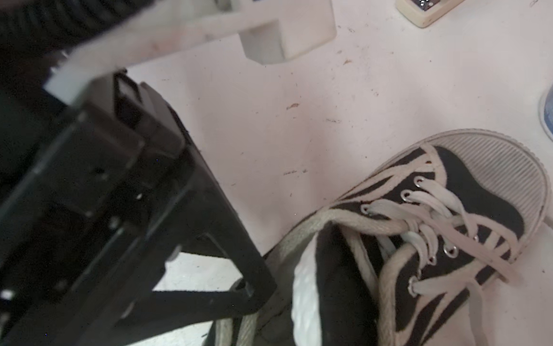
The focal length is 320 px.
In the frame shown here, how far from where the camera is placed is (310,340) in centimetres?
8.5

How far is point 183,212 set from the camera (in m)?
0.108

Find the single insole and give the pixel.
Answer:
[311,296]

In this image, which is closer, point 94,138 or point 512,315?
point 94,138

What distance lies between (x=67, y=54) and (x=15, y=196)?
0.031 metres

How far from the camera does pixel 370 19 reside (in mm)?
297

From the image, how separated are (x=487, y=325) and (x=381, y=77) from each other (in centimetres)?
19.3

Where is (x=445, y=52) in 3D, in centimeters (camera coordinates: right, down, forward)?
(15.2, -10.1, 27.3)

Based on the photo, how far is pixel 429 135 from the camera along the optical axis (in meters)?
0.242

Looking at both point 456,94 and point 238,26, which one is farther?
point 456,94

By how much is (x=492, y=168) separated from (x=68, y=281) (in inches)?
9.19

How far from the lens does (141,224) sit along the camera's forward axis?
0.340 ft

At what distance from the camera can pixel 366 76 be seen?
272mm

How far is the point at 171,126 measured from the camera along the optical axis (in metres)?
0.106

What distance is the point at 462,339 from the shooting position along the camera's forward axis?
0.604ft

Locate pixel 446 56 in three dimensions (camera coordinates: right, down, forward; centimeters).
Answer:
(15.3, -9.7, 27.2)

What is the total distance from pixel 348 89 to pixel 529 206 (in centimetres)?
15.8

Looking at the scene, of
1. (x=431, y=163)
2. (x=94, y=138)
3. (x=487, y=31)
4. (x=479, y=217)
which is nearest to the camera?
(x=94, y=138)
